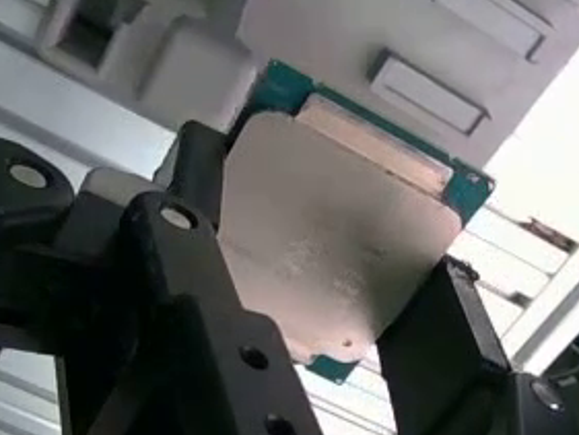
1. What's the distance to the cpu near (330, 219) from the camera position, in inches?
~6 in.
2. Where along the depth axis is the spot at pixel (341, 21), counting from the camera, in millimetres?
~376 mm.
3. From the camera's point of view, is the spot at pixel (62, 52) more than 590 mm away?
No.
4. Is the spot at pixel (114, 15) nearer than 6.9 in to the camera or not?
No.
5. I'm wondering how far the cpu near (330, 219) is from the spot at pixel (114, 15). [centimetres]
~26 cm.
